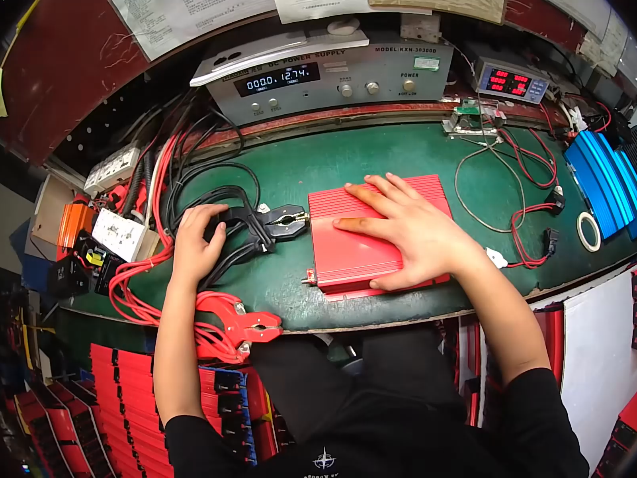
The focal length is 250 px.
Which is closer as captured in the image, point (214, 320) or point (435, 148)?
point (214, 320)

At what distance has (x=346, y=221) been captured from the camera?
1.049 ft

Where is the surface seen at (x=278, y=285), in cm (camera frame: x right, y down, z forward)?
(-6.5, 7.6, 39.6)

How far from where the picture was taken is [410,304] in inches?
13.70

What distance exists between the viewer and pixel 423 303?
344 millimetres

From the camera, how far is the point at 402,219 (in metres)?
0.281

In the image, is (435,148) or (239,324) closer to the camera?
(239,324)

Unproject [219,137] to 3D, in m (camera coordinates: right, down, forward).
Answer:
(-0.207, -0.213, 0.453)

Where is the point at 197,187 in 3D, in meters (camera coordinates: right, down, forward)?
(-0.271, -0.117, 0.493)

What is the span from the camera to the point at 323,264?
1.054 feet

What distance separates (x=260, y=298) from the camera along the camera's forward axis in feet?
1.283

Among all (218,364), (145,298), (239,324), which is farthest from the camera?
(218,364)

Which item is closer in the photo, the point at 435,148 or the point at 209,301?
the point at 209,301

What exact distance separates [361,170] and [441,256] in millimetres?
239

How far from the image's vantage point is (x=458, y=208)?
0.380 meters

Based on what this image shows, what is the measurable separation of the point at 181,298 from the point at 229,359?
120 millimetres

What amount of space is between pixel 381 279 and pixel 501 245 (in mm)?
251

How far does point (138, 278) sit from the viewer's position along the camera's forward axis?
16.84 inches

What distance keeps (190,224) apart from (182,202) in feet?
0.566

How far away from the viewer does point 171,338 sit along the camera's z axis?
29.8 centimetres

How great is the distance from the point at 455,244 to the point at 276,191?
0.319m

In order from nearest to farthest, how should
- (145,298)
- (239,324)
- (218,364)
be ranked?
1. (239,324)
2. (145,298)
3. (218,364)

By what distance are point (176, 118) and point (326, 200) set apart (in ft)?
1.648
